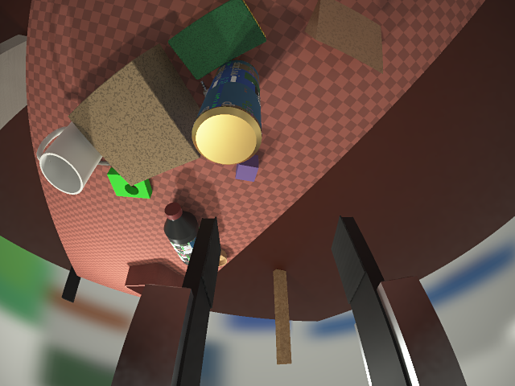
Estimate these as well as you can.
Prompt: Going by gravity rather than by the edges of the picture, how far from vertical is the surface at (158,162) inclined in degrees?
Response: About 90 deg.

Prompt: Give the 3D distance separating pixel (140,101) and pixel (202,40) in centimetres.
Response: About 8.7 cm.

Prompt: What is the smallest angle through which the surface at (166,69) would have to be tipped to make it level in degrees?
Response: About 90 deg.

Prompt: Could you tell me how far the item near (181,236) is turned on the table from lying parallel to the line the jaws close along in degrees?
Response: About 89 deg.

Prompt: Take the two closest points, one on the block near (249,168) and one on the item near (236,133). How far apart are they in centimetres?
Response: About 8.7 cm.

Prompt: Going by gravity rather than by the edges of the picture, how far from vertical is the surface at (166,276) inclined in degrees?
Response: About 0 deg.

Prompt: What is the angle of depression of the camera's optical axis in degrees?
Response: About 42 deg.

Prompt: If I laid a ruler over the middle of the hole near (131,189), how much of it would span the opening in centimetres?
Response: About 2.8 cm.

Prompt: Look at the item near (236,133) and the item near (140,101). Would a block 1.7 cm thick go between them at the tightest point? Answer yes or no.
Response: Yes.

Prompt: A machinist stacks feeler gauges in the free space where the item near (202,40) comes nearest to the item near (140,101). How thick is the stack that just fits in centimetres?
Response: About 2.1 cm.

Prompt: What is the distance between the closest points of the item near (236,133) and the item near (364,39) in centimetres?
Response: About 7.2 cm.

